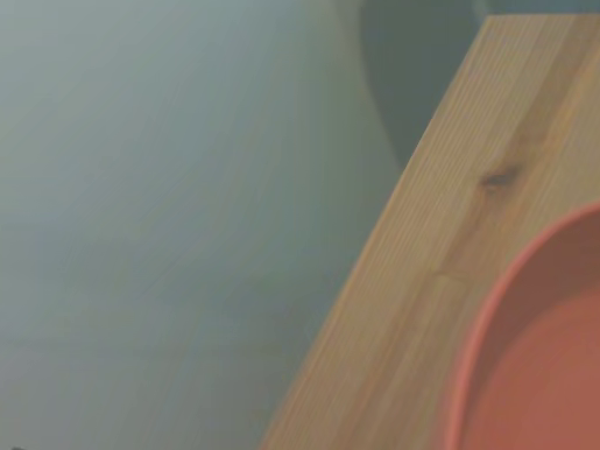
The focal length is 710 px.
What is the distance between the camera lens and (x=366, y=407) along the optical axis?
1.220ft

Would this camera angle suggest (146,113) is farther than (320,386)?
Yes

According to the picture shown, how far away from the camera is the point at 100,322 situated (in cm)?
55.6

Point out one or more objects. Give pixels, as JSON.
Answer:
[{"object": "plate", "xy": [573, 377]}]

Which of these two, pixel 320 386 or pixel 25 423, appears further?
pixel 25 423

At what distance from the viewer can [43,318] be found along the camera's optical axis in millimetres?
522

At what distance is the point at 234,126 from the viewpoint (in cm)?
58.5

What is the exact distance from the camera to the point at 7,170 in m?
0.466

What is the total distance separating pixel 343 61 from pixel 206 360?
0.298m

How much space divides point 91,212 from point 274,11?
0.219 metres

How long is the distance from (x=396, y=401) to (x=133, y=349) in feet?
0.936

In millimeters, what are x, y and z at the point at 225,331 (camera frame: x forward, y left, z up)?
(650, 68, -97)

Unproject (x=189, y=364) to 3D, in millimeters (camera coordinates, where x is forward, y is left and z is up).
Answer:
(630, 97, -123)

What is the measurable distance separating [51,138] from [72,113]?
2.2 cm

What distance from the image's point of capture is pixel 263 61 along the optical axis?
58.7 cm

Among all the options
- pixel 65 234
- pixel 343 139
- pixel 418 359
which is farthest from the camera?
pixel 343 139

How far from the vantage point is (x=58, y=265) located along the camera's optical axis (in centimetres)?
51.6

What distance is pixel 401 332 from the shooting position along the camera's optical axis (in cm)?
38.2
